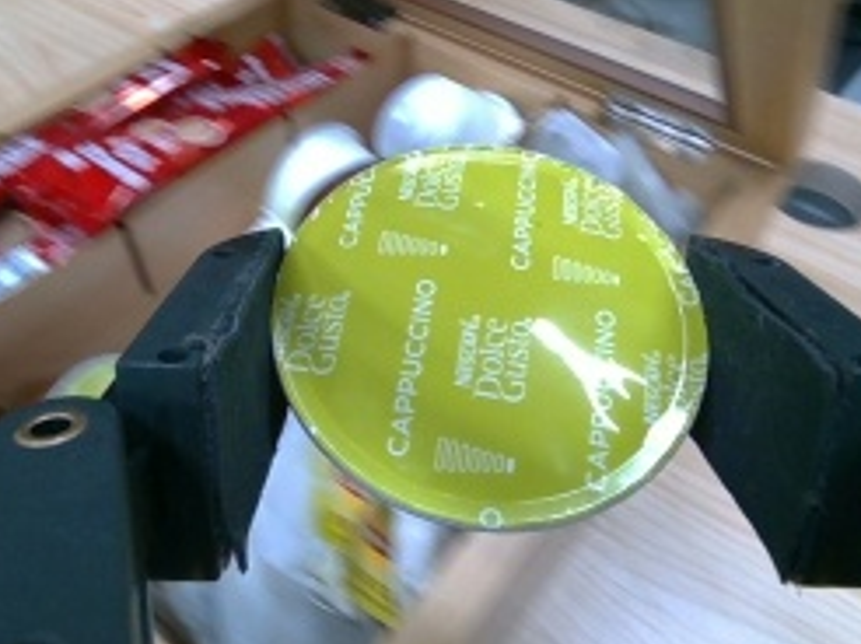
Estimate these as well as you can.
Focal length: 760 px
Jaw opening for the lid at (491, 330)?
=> 1.8 inches
